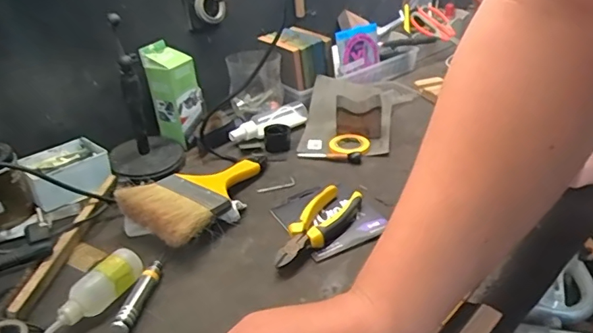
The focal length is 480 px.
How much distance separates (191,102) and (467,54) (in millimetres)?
503

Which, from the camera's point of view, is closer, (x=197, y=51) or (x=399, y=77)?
(x=197, y=51)

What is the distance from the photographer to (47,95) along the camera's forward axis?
65.5cm

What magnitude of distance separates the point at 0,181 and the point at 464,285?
1.824ft

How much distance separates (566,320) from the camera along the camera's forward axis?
88.6cm

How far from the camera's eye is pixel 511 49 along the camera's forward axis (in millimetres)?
299

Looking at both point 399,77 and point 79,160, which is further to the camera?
point 399,77

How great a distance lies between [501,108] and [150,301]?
36.8 cm

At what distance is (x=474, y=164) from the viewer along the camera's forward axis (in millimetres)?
295

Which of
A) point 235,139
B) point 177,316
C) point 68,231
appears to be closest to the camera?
point 177,316

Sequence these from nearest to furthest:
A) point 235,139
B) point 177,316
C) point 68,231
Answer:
point 177,316 < point 68,231 < point 235,139

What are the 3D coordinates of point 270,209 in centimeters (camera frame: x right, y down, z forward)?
(-3.2, 5.4, 60.7)

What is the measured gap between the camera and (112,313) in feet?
1.536

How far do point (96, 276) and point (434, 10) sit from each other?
1.009 m

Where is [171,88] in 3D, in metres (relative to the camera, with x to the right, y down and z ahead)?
(-0.184, -0.115, 0.707)

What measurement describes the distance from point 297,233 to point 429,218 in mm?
259

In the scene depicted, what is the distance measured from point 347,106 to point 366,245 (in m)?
0.288

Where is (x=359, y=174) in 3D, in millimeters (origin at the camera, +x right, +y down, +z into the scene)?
(88, 12, 674)

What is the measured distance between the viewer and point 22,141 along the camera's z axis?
0.687 meters

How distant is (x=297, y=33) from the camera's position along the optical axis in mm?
837

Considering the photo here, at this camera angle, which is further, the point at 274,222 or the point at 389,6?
the point at 389,6

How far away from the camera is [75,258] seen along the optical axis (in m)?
0.542

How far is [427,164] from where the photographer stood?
31.3 centimetres
